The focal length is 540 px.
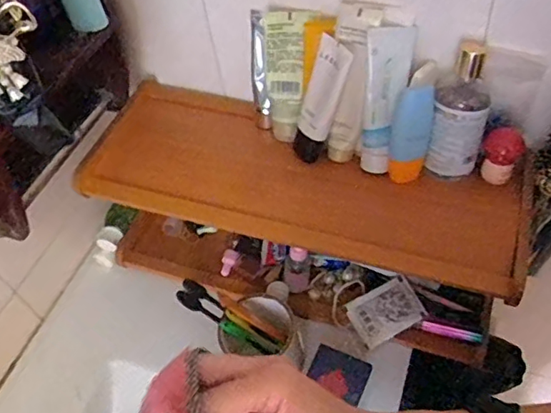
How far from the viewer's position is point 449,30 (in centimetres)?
52.2

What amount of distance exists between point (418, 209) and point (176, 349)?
355 millimetres

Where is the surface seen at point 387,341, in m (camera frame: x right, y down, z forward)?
(0.133, 0.160, 0.639)

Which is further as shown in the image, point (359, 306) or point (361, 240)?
point (359, 306)

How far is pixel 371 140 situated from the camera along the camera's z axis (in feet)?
1.846

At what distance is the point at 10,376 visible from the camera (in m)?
0.680

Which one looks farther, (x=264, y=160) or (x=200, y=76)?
(x=200, y=76)

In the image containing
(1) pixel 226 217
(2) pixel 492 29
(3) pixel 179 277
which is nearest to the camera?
(2) pixel 492 29

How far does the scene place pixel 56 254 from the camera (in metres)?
0.729

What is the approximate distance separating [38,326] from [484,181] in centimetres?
57.6

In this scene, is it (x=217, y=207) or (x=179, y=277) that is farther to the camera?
(x=179, y=277)

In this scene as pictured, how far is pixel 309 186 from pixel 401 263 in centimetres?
13.2

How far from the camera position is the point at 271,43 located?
578 millimetres

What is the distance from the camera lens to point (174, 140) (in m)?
0.659

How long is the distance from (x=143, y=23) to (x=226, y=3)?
11.8 centimetres

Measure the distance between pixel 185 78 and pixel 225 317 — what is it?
30.5 centimetres

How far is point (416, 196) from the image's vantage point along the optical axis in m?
0.567

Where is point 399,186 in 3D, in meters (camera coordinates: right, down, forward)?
(0.131, -0.021, 0.572)

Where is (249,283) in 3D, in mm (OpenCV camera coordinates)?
(-33, 100, 705)

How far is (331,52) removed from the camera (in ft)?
1.786

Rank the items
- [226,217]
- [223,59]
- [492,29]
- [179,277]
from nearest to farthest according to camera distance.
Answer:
1. [492,29]
2. [226,217]
3. [223,59]
4. [179,277]

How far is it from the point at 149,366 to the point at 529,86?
0.546m

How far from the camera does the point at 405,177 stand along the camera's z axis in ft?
1.856
